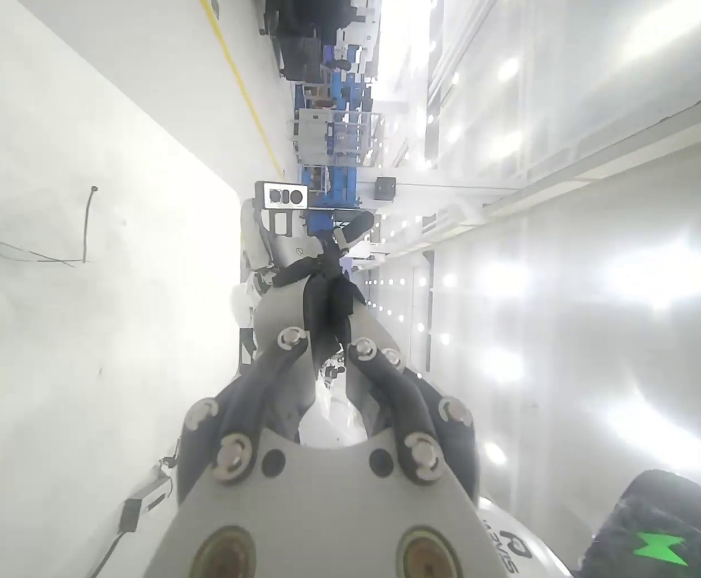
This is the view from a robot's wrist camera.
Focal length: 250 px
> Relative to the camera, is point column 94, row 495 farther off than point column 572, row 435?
no
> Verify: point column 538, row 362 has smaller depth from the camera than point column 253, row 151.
no
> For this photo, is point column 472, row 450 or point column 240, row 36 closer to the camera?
point column 472, row 450
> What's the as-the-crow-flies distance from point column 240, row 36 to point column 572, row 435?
approximately 5.12 metres
